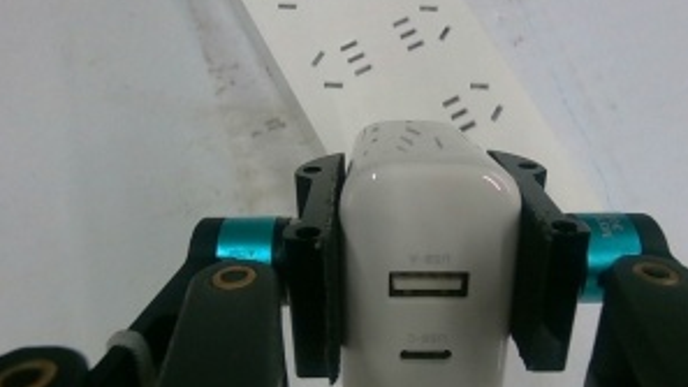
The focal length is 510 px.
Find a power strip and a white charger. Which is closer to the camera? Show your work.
Power strip: pixel (381, 54), depth ~ 21.1 cm
White charger: pixel (432, 202), depth ~ 9.0 cm
Comparison: 9.0 < 21.1
Closer: white charger
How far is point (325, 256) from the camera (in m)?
0.08
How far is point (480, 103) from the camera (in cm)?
20.8
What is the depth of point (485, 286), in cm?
9.3
